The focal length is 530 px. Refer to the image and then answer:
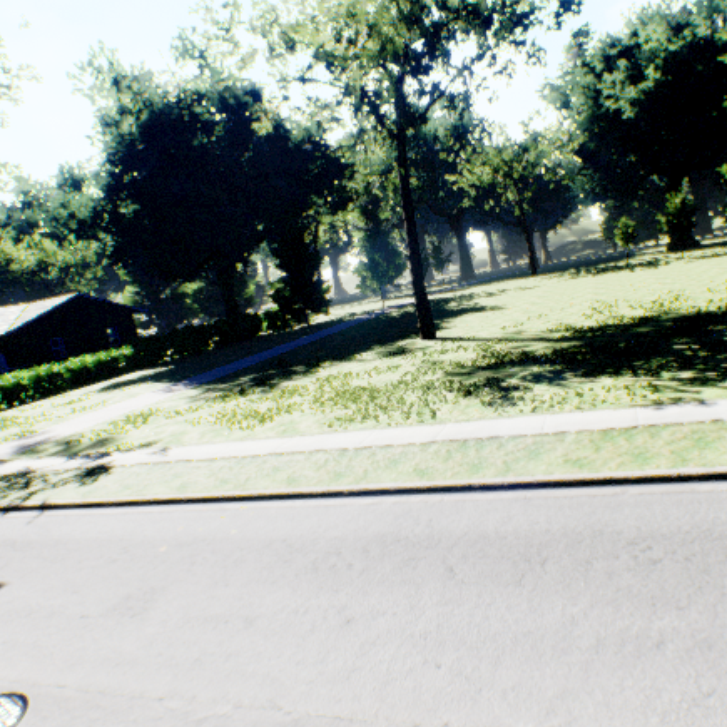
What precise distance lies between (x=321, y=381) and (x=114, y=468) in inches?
337

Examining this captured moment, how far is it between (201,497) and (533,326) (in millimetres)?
17859

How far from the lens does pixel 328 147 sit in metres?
52.0

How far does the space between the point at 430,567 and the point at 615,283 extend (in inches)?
1407

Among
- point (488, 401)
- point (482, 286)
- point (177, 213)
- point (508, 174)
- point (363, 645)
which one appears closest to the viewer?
point (363, 645)

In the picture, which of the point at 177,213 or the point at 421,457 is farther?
the point at 177,213

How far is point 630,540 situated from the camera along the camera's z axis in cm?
610

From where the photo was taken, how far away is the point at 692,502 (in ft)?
21.5

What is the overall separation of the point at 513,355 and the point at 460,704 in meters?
15.2

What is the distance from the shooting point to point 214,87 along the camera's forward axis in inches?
1731

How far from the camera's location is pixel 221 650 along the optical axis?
20.0ft

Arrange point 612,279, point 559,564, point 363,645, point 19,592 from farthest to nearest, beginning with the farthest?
1. point 612,279
2. point 19,592
3. point 559,564
4. point 363,645

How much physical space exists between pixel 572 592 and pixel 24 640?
674 centimetres

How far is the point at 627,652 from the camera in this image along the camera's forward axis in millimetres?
4511

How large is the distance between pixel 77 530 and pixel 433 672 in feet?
27.9

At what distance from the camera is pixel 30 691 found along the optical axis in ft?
20.7

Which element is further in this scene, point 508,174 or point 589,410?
point 508,174

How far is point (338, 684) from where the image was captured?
5.13m

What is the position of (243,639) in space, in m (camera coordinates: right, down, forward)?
(-1.28, 3.03, 6.21)

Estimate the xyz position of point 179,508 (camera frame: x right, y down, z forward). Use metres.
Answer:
(-3.44, 2.77, 10.89)

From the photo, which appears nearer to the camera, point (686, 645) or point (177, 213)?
point (686, 645)

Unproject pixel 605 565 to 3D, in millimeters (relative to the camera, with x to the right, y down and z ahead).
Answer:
(2735, 2268, 5760)

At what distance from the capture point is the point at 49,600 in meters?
8.32
